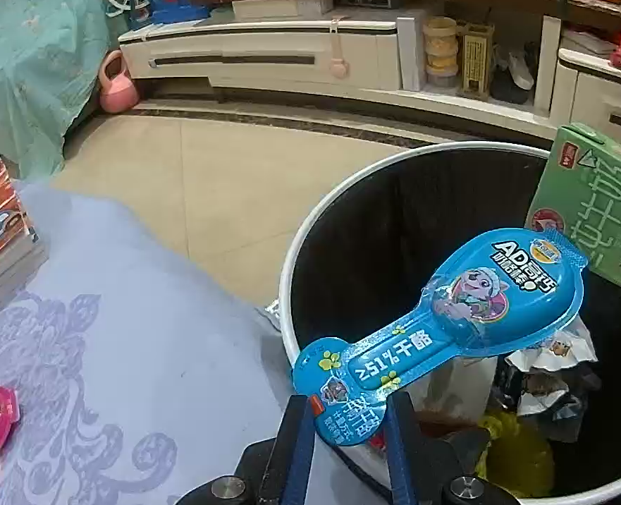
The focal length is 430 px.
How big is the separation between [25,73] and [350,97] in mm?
1184

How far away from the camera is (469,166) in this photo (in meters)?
0.24

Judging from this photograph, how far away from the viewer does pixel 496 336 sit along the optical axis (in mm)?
112

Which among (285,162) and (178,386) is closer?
(178,386)

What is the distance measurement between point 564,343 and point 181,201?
3.511 feet

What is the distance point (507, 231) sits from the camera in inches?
5.14

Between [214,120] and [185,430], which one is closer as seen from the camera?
[185,430]

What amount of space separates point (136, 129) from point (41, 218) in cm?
135.8

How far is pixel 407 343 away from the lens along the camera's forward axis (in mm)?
118

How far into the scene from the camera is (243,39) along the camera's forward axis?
3.973 feet

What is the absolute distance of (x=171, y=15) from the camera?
1367mm

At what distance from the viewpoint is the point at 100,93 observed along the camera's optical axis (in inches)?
61.80

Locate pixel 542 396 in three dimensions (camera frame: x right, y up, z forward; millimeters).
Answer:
(126, -77, 203)

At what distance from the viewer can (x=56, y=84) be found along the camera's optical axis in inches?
53.76

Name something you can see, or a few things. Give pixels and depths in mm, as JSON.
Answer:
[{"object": "blue bone-shaped snack packet", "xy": [434, 320], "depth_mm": 121}]

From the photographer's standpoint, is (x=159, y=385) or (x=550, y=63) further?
(x=550, y=63)

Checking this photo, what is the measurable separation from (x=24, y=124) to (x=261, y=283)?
119.5 cm

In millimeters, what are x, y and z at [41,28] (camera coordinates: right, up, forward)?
(-1074, 910, 1314)
